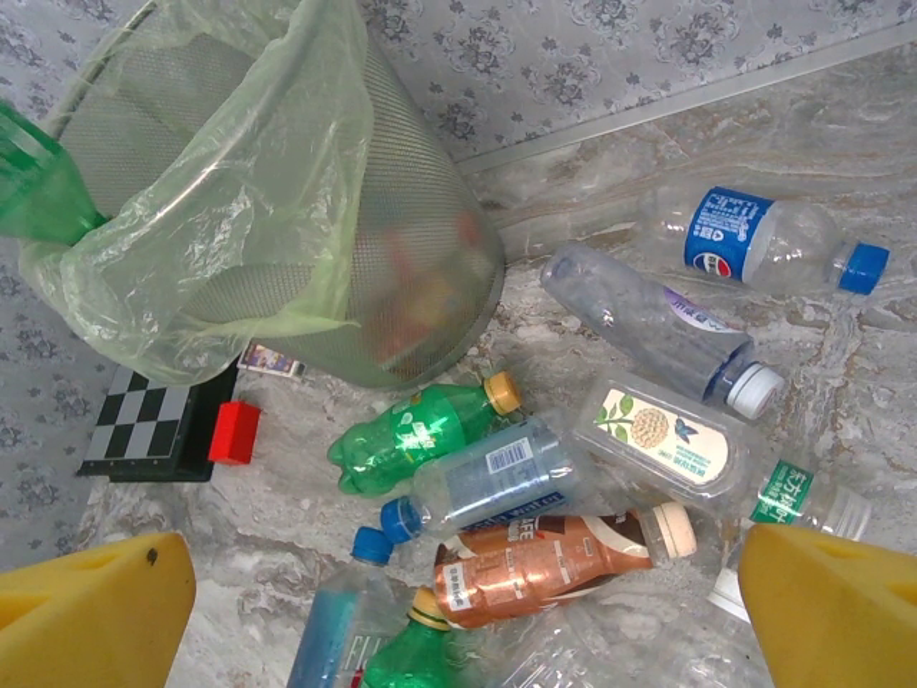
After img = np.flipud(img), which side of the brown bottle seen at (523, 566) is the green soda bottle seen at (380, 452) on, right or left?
Left
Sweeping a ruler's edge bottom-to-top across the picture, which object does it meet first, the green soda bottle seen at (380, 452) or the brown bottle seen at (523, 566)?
The brown bottle
